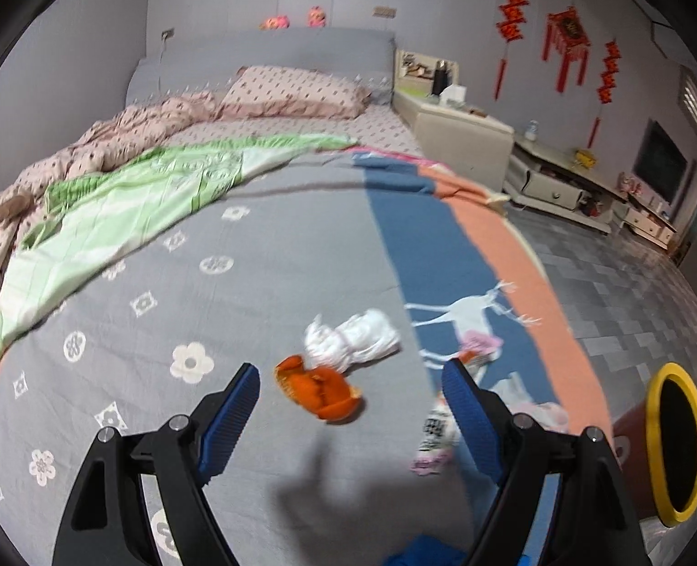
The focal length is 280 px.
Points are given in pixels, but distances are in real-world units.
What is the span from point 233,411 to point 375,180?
488 mm

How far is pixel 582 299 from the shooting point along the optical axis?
42.98 inches

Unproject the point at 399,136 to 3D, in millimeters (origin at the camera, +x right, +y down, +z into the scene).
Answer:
(193, -558, 945)

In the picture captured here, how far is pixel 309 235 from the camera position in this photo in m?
0.383

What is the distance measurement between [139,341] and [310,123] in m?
1.187

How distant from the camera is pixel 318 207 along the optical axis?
43.8 centimetres

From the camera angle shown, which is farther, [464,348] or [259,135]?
[259,135]

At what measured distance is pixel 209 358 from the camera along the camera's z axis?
0.238m

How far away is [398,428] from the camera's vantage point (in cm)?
20.0

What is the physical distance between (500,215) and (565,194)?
5.998 ft

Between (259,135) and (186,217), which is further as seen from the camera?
(259,135)

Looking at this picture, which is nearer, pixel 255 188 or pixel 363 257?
pixel 363 257

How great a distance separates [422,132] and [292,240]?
88.5cm

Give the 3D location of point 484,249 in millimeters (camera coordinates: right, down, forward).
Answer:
(192, -49, 361)

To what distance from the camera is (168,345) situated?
24.1 cm

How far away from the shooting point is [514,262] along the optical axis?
350 millimetres

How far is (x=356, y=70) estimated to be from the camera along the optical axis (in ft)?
4.501

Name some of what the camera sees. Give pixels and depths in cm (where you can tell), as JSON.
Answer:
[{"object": "crumpled white tissue", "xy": [355, 338], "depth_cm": 23.6}, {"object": "snack wrapper", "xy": [434, 433], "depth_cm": 17.8}, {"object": "orange peel", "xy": [321, 392], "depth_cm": 20.3}, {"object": "yellow-rimmed bin", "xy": [678, 447]}]
